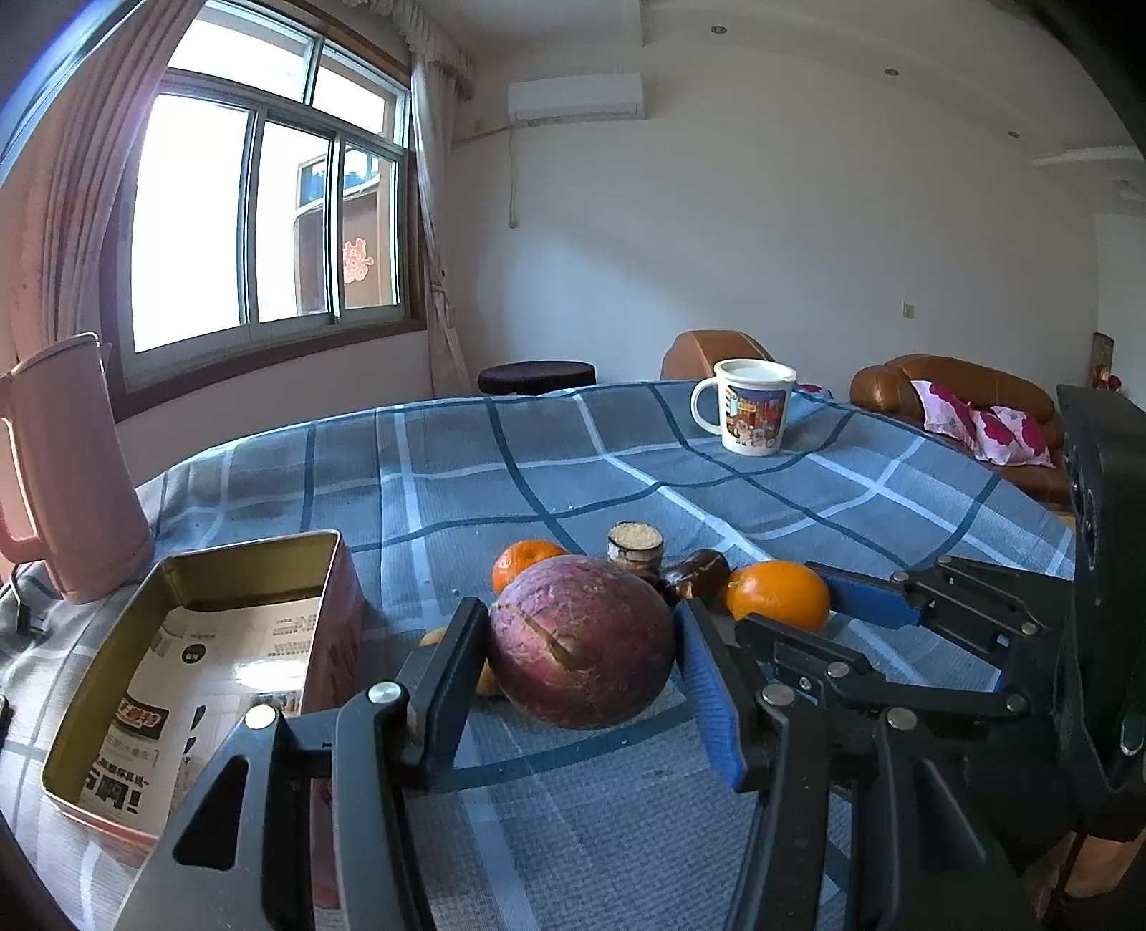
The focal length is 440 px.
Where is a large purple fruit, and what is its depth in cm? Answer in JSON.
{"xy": [581, 639], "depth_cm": 9.3}
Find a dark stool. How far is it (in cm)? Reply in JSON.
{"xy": [538, 377], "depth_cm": 210.9}
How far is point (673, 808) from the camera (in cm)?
12.9
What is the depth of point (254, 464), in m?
0.372
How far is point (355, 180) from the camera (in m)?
1.556
